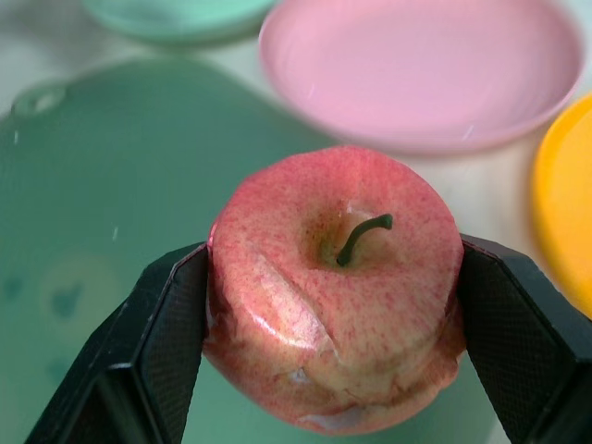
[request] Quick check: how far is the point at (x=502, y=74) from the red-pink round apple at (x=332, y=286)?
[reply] Going straight from the point at (x=502, y=74) to the red-pink round apple at (x=332, y=286) covers 23.3 centimeters.
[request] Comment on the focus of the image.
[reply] The apple is fairly sharp, while the background is blurred.
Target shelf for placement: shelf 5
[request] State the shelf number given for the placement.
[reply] The placement is on shelf 5.
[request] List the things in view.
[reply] Apple, black gripper fingers, green board-like item, pink dish, yellow-orange round item, mint green dish
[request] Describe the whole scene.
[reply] A black gripper holds a red-pink artificial-looking apple with a dark green stem and a wrinkled, peeling surface. Below it is a dark green flat surface with a hole near one corner, resting on a pale surface. Pink, yellow-orange and mint green round dishes sit around the edges of the view.
